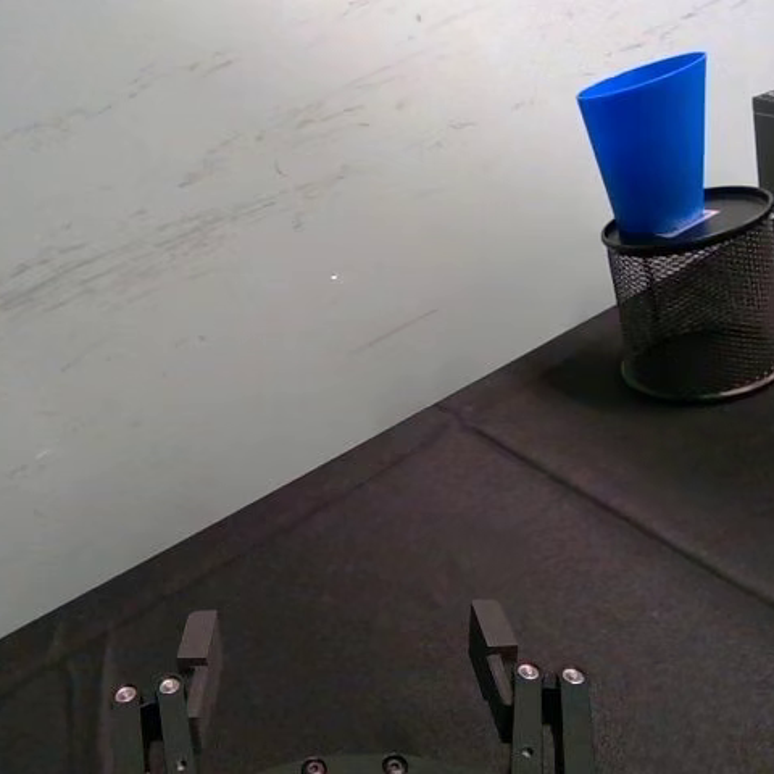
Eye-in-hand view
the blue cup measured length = 9.3 cm
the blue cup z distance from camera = 31.8 cm
